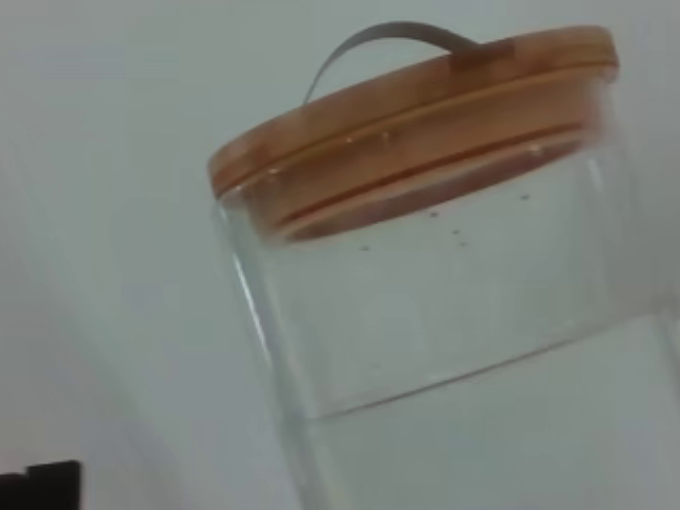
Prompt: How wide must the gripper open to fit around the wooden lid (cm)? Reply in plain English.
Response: That'd be about 4.2 centimetres.

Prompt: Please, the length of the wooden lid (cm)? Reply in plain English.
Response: Approximately 12.6 centimetres.

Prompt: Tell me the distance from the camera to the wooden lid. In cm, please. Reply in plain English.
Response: Around 38.2 centimetres.

